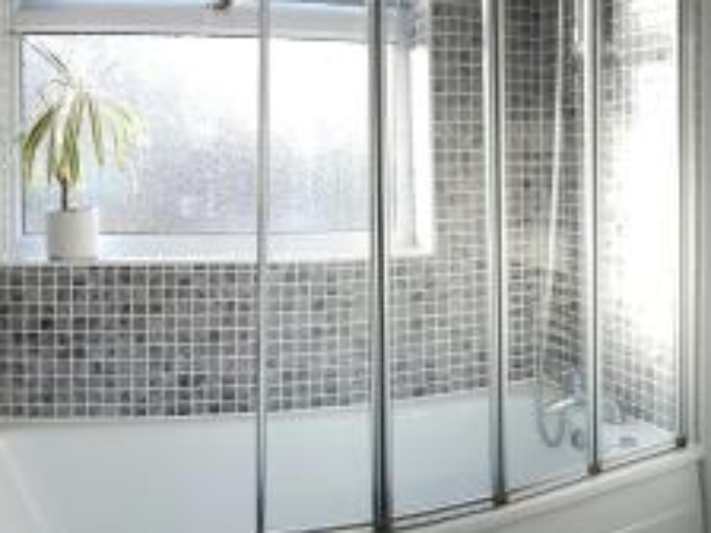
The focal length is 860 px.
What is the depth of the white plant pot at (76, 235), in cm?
231.8
